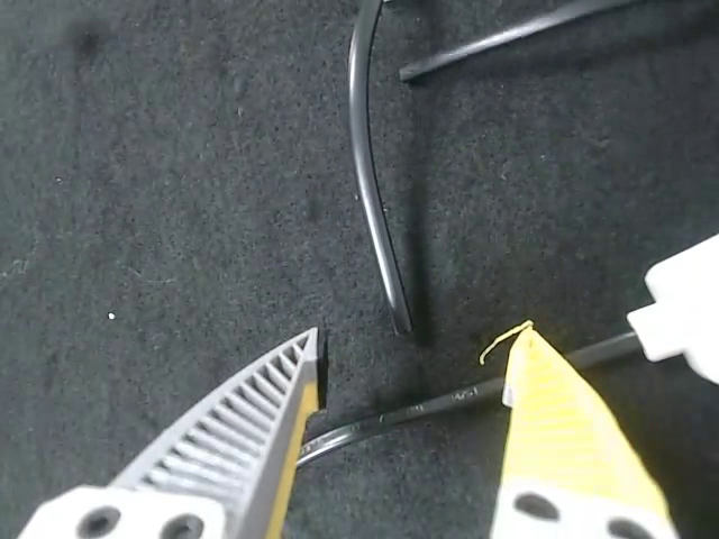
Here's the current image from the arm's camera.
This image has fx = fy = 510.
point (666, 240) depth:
12.5 cm.
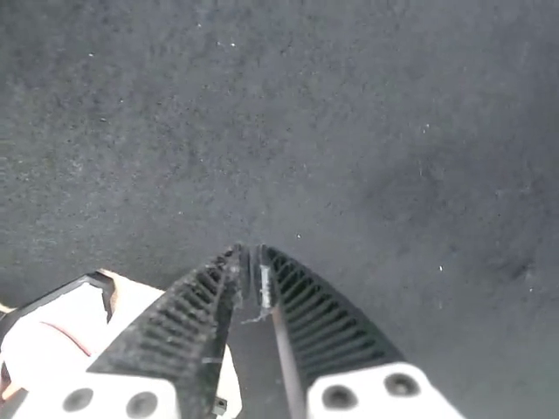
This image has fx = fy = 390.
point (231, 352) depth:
23.1 cm.
